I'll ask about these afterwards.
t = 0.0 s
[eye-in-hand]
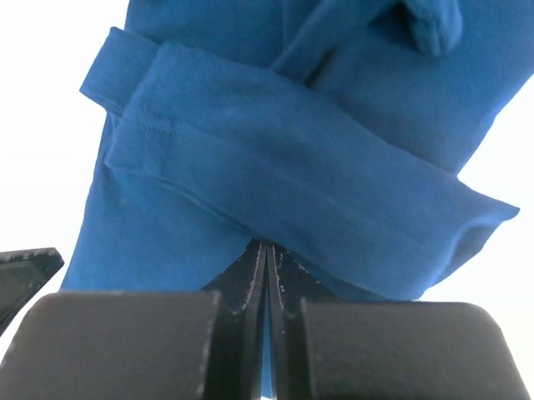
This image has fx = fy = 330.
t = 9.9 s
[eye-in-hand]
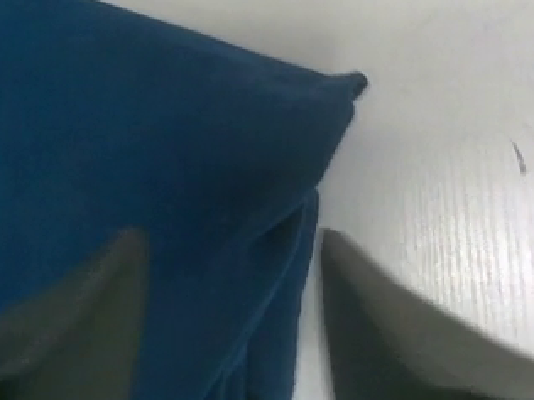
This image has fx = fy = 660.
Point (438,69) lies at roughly 0.281 m from the camera.
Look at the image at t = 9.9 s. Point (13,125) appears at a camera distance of 0.282 m.
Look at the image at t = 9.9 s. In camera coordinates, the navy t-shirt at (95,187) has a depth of 0.274 m.
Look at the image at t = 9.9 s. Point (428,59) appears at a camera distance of 0.281 m.
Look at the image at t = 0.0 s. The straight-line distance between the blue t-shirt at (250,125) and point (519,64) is 0.109 m.
